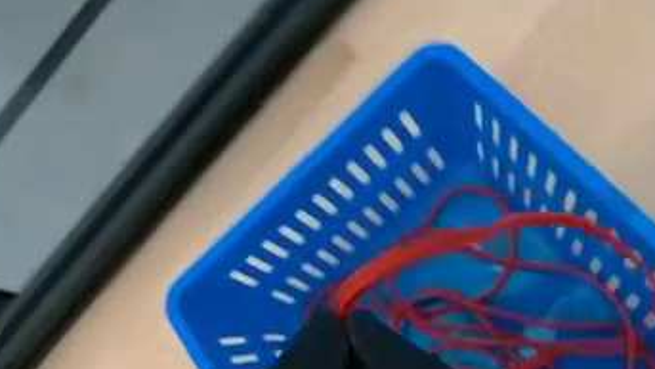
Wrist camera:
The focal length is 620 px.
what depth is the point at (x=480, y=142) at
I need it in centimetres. 19.4cm
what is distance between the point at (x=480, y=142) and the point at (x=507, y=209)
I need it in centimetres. 2.7cm
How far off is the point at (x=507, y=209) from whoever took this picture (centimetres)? 20.6cm
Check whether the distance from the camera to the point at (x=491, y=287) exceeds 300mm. no
